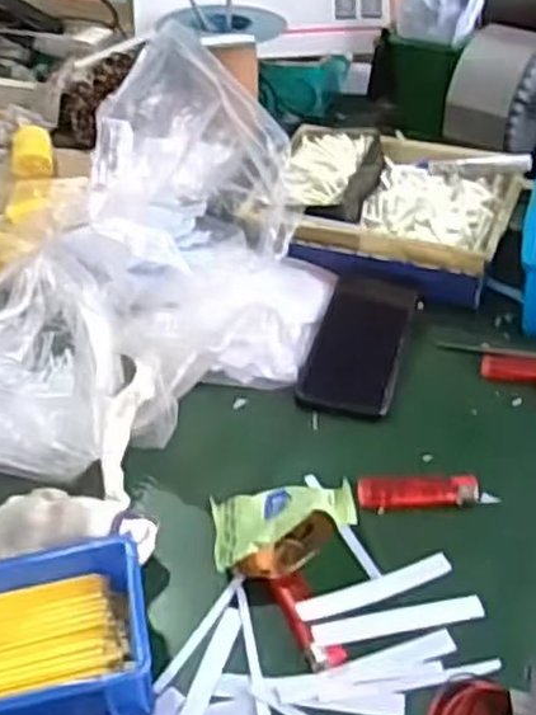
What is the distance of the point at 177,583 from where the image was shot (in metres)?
0.565

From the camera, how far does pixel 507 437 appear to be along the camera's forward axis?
0.651 meters

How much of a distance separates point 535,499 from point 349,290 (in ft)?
0.868

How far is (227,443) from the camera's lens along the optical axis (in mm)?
661

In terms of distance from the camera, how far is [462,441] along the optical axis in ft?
2.125

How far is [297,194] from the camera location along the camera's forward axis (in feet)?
2.649

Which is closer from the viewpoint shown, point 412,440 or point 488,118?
point 412,440

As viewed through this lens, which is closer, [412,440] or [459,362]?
[412,440]

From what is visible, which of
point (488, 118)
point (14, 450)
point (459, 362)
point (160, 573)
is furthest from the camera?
point (488, 118)

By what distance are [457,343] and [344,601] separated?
27.9cm

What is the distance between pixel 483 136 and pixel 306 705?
648mm

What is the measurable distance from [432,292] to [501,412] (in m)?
0.139

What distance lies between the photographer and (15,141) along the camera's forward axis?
3.410ft

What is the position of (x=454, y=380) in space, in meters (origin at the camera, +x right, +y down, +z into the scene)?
(0.156, 0.019, 0.699)

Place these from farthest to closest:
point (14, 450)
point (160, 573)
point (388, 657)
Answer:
point (14, 450), point (160, 573), point (388, 657)

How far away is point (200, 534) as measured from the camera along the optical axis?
593mm

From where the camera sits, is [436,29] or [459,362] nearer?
[459,362]

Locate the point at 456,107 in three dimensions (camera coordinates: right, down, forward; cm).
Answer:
(21.1, -28.0, 91.8)

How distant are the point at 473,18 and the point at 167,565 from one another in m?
0.750

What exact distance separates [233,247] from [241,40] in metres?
0.337

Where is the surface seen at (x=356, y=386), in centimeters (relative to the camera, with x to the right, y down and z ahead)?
(7.3, 2.4, 69.0)

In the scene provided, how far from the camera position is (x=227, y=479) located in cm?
63.2

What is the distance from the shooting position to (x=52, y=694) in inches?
18.51
